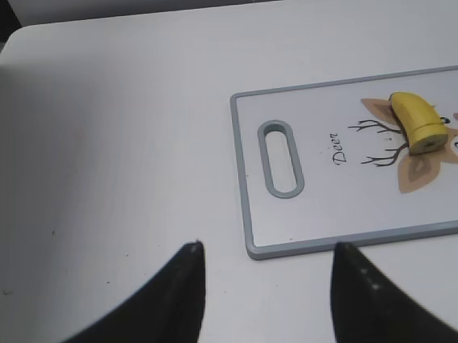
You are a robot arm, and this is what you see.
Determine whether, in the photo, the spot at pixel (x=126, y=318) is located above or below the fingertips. below
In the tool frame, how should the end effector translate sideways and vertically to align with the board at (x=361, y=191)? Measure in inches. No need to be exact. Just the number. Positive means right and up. 4, -4
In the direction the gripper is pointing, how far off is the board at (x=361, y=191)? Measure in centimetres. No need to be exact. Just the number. 25
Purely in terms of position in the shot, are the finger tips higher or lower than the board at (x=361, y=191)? lower
